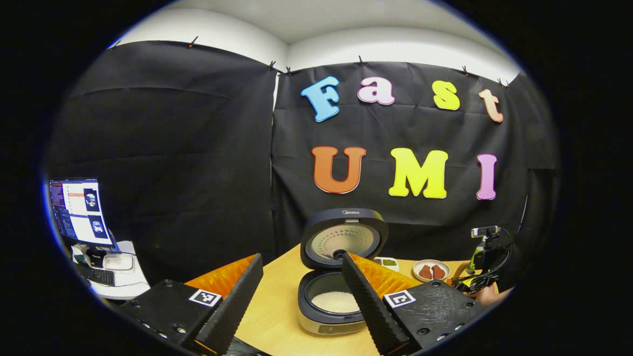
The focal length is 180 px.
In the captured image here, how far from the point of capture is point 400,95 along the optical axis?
78.5cm

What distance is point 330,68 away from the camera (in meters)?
0.931

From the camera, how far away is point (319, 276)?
40.5 centimetres

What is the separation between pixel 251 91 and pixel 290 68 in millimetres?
440

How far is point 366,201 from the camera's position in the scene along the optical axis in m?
0.897

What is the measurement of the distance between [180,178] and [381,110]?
43.95 inches

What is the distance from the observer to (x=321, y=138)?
989mm

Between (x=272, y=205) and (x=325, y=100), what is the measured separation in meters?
0.843

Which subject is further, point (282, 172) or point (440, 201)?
point (282, 172)

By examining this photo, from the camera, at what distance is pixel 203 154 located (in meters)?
0.713

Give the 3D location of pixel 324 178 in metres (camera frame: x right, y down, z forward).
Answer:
(0.048, 0.005, 0.984)

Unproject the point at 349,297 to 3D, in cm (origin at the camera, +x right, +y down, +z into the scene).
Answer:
(10.3, 40.4, 39.2)

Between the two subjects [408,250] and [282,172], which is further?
[282,172]

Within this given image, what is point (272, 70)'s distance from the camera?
0.974m

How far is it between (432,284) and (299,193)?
983 millimetres

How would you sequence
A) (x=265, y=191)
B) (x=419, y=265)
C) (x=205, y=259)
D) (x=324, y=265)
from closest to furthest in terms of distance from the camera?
(x=324, y=265)
(x=419, y=265)
(x=205, y=259)
(x=265, y=191)

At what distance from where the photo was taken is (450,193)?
711mm

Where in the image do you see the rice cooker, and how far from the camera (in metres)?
(337, 277), 0.414 metres
